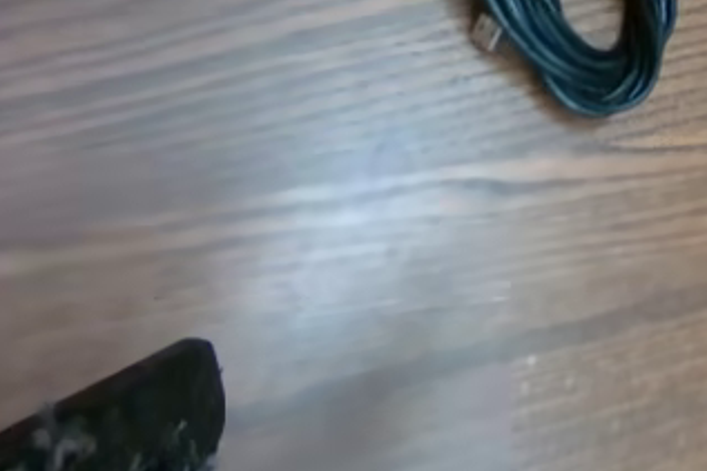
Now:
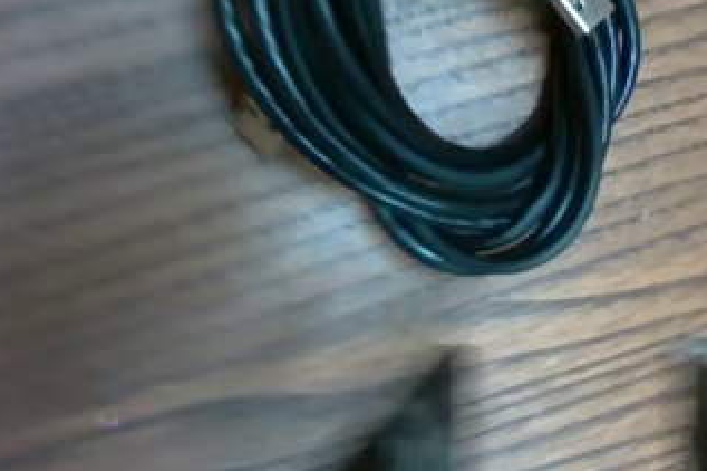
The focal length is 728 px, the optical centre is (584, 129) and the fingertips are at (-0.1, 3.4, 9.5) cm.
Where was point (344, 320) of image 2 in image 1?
[525, 144]
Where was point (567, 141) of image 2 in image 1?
[640, 52]
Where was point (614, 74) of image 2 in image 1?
[664, 14]
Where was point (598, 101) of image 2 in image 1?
[657, 28]
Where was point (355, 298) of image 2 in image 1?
[529, 132]
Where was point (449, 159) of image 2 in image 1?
[584, 52]
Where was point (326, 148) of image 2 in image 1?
[526, 40]
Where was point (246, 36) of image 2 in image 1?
out of view
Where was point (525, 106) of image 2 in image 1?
[612, 37]
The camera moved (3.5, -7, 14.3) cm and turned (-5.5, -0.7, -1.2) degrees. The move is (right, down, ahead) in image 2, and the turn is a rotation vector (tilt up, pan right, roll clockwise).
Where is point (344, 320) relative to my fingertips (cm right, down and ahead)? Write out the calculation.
Match in image 1: (525, 144)
Lens distortion: small
With the camera's turn undone = (525, 144) rotated by (5.5, 0.7, 1.2) degrees = (534, 73)
Disparity in y = 73 - 320 = -247 px
Pixels from centre = 73 - 129 = -56 px
Depth = (focal length · move down - pixels from centre · move ahead) / disparity = (728 · (-7) - (-56) · 14.3) / (-247) = (-5096 - (-800.8)) / (-247) = -4295.2 / (-247) = 17.4 cm
Right of the camera = (x - centre x) · depth / focal length = (344 - 584) · 17.4 / 728 = -5.7 cm
Down from the camera = (y - centre y) · depth / focal length = (320 - 129) · 17.4 / 728 = 4.6 cm
Offset = (right, down, depth) - fingertips = (-5.7, 4.6, 17.4) - (-0.1, 3.4, 9.5) = (-5.6, 1.2, 7.9) cm
Would the fingertips close on that exact spot? no
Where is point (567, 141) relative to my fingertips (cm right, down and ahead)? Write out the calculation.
Match in image 1: (640, 52)
Lens distortion: small
With the camera's turn undone = (640, 52) rotated by (5.5, 0.7, 1.2) degrees = (652, -18)
Disparity in y = -18 - 141 = -159 px
Pixels from centre = -18 - 129 = -147 px
Depth = (focal length · move down - pixels from centre · move ahead) / disparity = (728 · (-7) - (-147) · 14.3) / (-159) = (-5096 - (-2102.1)) / (-159) = -2993.9 / (-159) = 18.8 cm
Right of the camera = (x - centre x) · depth / focal length = (567 - 584) · 18.8 / 728 = -0.4 cm
Down from the camera = (y - centre y) · depth / focal length = (141 - 129) · 18.8 / 728 = 0.3 cm
Offset = (right, down, depth) - fingertips = (-0.4, 0.3, 18.8) - (-0.1, 3.4, 9.5) = (-0.3, -3.1, 9.3) cm
Would the fingertips close on that exact spot? no
